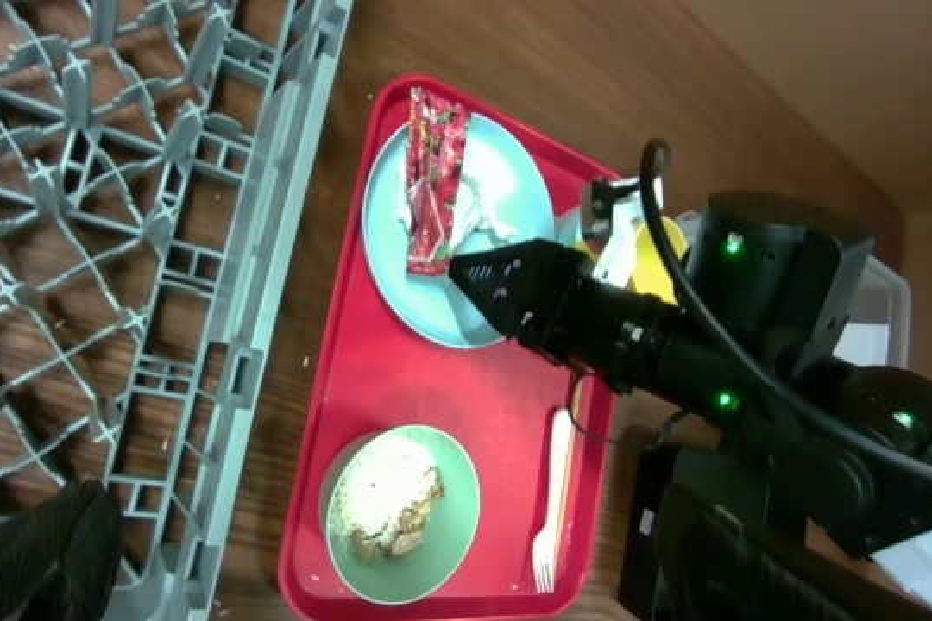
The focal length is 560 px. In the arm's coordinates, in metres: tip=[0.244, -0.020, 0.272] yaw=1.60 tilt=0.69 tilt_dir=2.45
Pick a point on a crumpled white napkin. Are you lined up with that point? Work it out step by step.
Crumpled white napkin: pixel (487, 207)
Spot straight below the gripper: (170, 380)
Gap right in the picture ≈ 0.246 m
Gap up in the picture ≈ 0.138 m
Picture right, in the arm's axes = (cos(yaw), sin(yaw)) = (cos(1.60), sin(1.60)) = (-0.029, 1.000)
Picture up, in the arm's axes = (-sin(yaw), cos(yaw)) = (-1.000, -0.029)
Move = gap right · picture right + gap up · picture up = 0.246 · (-0.029, 1.000) + 0.138 · (-1.000, -0.029) = (-0.145, 0.242) m
New position = tip + move = (0.244, -0.020) + (-0.145, 0.242) = (0.099, 0.222) m
Length of the move = √((-0.145)² + 0.242²) = 0.282 m
Lined up (within 0.02 m)? 0.282 ≥ 0.02, so no
